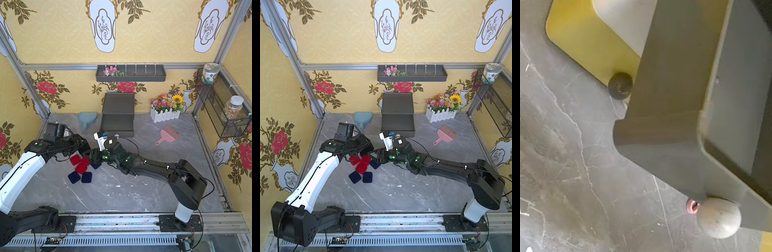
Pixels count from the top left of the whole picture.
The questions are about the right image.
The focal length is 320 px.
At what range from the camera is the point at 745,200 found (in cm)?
24.6

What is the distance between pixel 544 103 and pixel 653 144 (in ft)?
0.62

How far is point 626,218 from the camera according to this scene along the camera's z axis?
17.23 inches

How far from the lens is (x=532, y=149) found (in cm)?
32.1

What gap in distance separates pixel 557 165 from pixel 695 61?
0.670 ft

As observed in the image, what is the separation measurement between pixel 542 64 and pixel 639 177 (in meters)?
0.21

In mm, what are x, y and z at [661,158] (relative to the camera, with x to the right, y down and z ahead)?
(7, 19, 204)

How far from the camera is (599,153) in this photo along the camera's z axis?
40.4 centimetres

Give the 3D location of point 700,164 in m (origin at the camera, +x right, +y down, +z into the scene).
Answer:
(0.027, 0.021, 0.197)

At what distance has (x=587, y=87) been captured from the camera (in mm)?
395

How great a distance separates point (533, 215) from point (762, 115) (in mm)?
256

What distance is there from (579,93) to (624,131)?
0.630 feet

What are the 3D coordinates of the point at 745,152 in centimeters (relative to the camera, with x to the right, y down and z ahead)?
(8.9, 2.7, 35.7)

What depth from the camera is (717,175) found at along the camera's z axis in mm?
209

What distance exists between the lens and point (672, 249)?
0.52 meters

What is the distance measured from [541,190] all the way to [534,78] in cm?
11.5

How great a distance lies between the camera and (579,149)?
0.38m

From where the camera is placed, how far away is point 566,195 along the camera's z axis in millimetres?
356

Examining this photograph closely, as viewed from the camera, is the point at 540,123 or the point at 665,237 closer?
the point at 540,123
